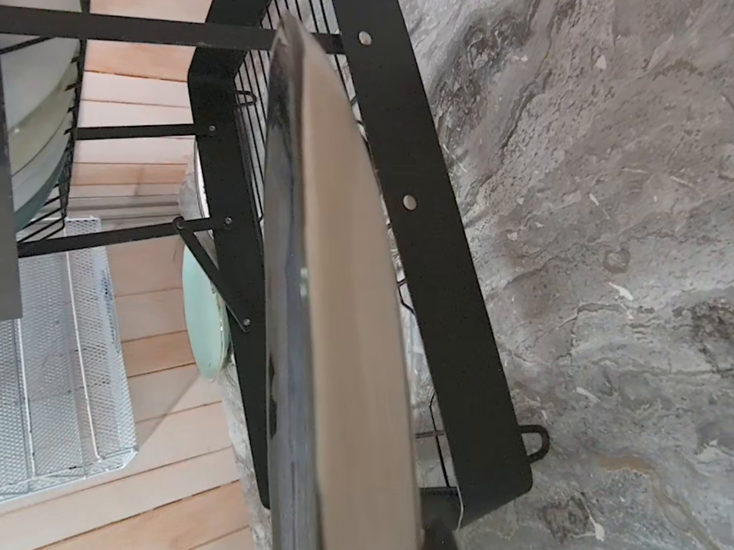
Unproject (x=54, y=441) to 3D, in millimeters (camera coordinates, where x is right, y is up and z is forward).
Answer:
(-379, -189, 674)

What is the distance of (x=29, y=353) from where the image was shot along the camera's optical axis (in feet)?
2.28

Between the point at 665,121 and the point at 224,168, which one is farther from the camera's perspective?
the point at 224,168

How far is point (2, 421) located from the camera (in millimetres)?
656

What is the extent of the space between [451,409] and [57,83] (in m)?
0.23

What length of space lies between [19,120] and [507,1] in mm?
243

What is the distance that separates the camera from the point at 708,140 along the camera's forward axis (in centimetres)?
20.6

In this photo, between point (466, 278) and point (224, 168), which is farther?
point (224, 168)

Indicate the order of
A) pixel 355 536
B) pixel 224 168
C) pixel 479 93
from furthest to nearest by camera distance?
1. pixel 224 168
2. pixel 479 93
3. pixel 355 536

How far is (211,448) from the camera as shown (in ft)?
2.83

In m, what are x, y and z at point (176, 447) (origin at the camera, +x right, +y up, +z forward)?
(-0.290, -0.245, 0.843)

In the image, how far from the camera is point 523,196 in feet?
0.95

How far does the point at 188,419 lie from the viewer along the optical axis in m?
0.86

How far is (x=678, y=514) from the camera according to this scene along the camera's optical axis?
0.779ft

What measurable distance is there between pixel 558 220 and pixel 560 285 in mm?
31

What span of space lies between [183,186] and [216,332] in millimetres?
273

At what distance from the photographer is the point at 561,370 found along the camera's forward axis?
0.923ft

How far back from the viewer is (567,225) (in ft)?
0.88

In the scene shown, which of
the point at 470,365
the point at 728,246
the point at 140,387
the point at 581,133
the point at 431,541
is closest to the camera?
the point at 431,541

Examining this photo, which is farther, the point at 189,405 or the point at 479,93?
the point at 189,405

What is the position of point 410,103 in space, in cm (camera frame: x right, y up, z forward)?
(2.5, 9.3, 30.5)

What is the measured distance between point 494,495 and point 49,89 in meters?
0.27

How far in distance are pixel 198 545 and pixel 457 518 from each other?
2.172ft
